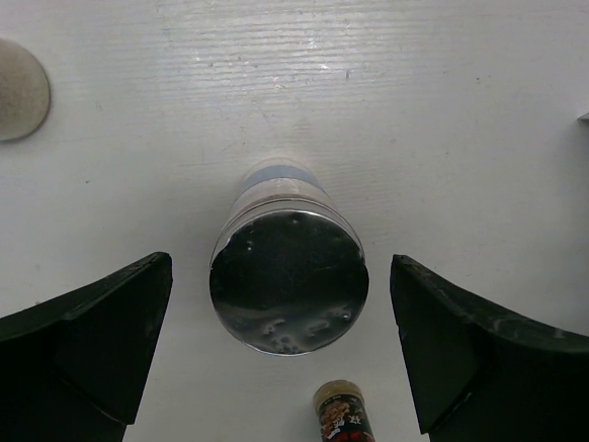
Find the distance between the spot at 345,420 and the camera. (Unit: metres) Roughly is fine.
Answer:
approx. 0.28 m
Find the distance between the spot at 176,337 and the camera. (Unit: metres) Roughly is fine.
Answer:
approx. 0.31 m
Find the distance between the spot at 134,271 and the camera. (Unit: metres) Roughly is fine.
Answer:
approx. 0.12 m
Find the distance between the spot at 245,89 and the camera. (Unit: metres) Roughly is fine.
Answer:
approx. 0.26 m
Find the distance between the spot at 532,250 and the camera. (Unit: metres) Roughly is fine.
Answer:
approx. 0.31 m
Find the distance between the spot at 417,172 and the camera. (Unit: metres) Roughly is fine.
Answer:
approx. 0.29 m
